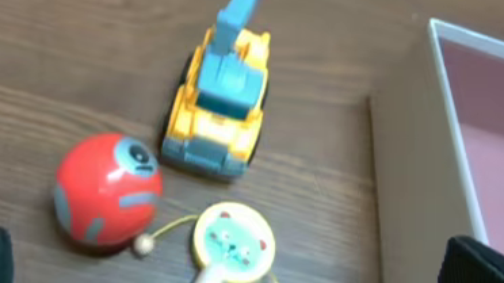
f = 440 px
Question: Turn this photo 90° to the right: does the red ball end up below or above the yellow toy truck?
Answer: Above

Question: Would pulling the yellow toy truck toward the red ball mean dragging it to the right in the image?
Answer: No

